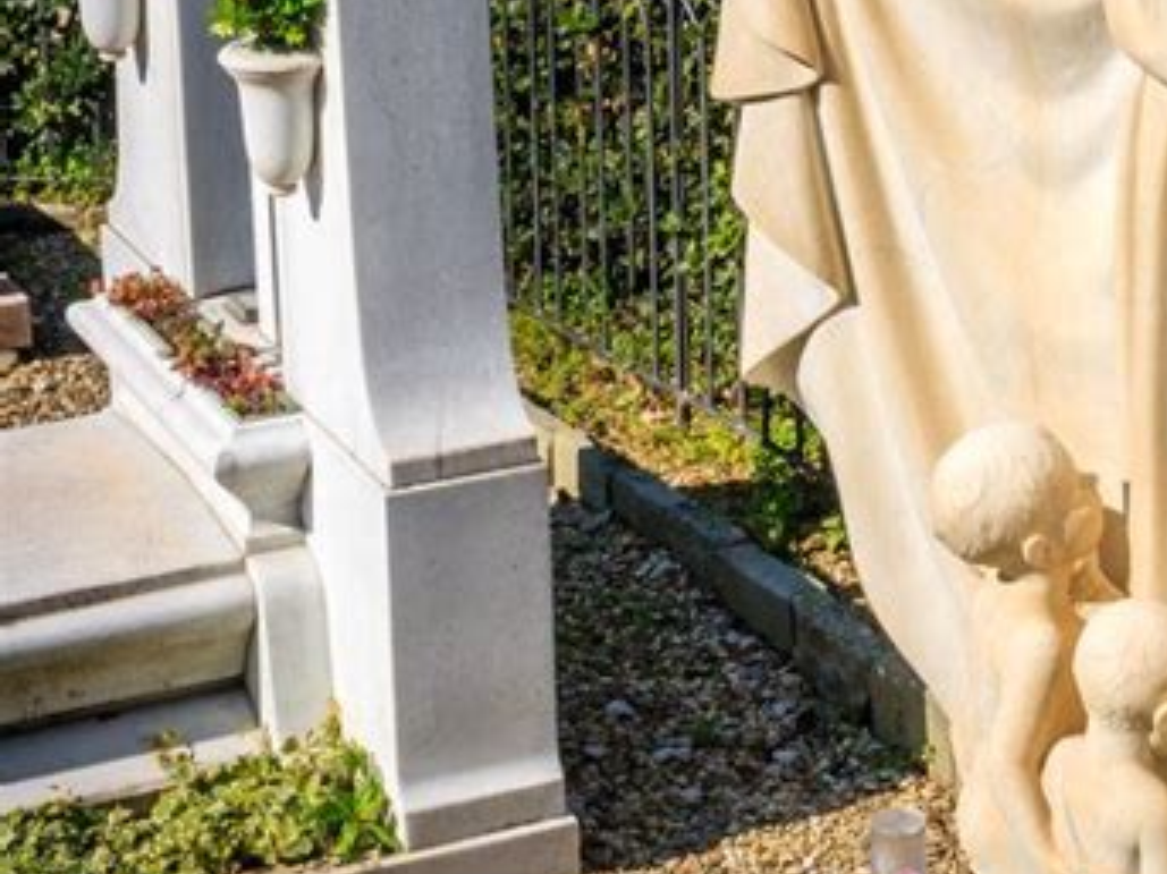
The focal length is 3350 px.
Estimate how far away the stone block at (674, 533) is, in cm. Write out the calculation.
Endpoints: (606, 475), (737, 574)
Real size ≈ 32.3 cm
Size in the image = √((737 − 606)² + (574 − 475)²) = 164 px
Depth = focal length × real size ÷ size in the image = 3350 × 32.3 ÷ 164 = 659.8 cm
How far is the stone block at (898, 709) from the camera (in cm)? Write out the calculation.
Endpoints: (893, 649), (896, 751)
Real size ≈ 17.6 cm
Size in the image = √((896 − 893)² + (751 − 649)²) = 102 px
Depth = focal length × real size ÷ size in the image = 3350 × 17.6 ÷ 102 = 578.0 cm
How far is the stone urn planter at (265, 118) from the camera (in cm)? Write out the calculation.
Endpoints: (269, 50), (269, 193)
Real size ≈ 22.0 cm
Size in the image = 193 − 50 = 143 px
Depth = focal length × real size ÷ size in the image = 3350 × 22.0 ÷ 143 = 515.4 cm
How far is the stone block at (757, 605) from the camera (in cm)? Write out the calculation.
Endpoints: (733, 537), (793, 658)
Real size ≈ 25.1 cm
Size in the image = √((793 − 733)² + (658 − 537)²) = 135 px
Depth = focal length × real size ÷ size in the image = 3350 × 25.1 ÷ 135 = 622.9 cm
